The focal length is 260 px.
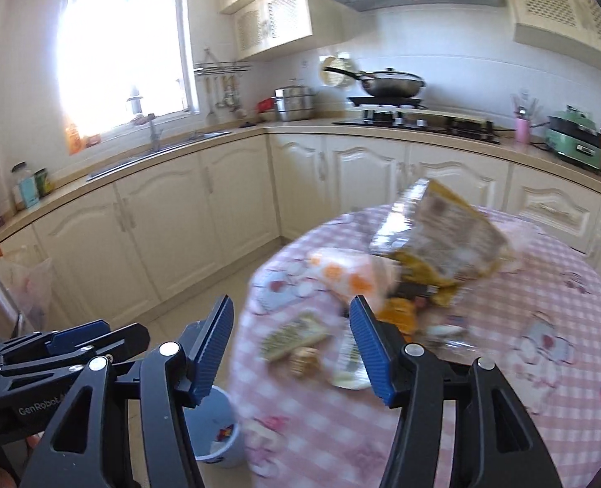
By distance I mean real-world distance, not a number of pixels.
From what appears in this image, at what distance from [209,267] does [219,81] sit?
132.8 centimetres

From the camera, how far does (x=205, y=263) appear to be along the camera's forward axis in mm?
1325

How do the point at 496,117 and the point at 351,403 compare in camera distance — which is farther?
the point at 496,117

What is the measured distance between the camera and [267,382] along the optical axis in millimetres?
192

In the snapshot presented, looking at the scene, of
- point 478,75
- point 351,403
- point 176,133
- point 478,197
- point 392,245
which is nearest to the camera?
point 351,403

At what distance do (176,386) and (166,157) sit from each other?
1.15 meters

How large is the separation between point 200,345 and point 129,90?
1.84 metres

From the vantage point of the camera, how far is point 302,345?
213 mm

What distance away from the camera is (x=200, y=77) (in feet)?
4.68

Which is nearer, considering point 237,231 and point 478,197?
point 478,197

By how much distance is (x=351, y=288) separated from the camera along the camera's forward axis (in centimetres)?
22.6

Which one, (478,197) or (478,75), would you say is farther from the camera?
(478,75)

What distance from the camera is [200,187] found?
1158mm

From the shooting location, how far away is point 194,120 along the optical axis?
1524 millimetres

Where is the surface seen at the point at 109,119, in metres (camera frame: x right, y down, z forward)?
(-1.233, -0.801, 1.176)

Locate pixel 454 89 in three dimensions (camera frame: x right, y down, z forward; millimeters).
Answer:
(827, -806, 997)

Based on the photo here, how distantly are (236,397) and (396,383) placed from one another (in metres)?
0.17

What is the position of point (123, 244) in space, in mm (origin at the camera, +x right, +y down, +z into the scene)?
(-786, 6, 948)

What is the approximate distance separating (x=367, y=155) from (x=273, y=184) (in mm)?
668

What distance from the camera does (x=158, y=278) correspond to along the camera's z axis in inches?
44.75

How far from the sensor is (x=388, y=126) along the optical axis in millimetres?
943

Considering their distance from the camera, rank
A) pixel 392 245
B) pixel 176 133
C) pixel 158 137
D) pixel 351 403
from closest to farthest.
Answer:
pixel 351 403 → pixel 392 245 → pixel 158 137 → pixel 176 133

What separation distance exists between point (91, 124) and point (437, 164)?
6.210 feet
